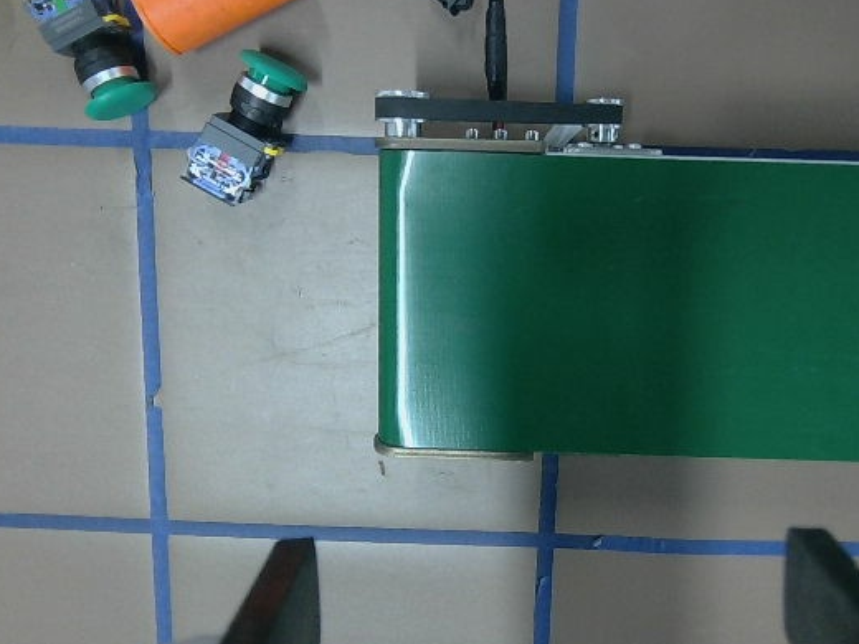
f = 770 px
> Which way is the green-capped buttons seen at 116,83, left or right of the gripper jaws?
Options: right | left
left
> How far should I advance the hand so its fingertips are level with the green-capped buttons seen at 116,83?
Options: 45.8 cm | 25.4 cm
25.4 cm
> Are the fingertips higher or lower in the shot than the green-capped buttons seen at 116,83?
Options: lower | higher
lower
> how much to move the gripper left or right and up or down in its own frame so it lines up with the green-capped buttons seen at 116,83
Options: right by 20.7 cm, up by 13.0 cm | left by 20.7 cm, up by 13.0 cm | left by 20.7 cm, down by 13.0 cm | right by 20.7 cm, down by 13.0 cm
left by 20.7 cm, up by 13.0 cm
